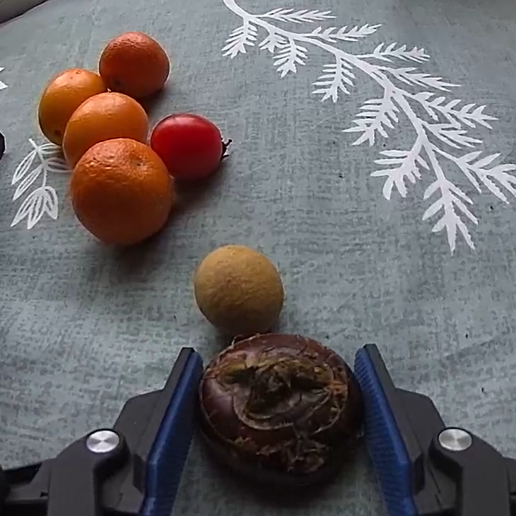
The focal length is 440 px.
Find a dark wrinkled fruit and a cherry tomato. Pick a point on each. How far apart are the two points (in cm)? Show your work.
Dark wrinkled fruit: pixel (280, 400), depth ≈ 9.6 cm
Cherry tomato: pixel (190, 145), depth ≈ 16.3 cm
Difference in the image plane ≈ 8.3 cm
Depth difference = 16.3 − 9.6 = 6.7 cm
Straight-line distance = √(difference in the image plane² + depth difference²) = √(8.3² + 6.7²) = 10.7 cm
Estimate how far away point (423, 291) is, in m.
0.134
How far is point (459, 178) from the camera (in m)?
0.162
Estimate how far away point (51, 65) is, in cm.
27.4
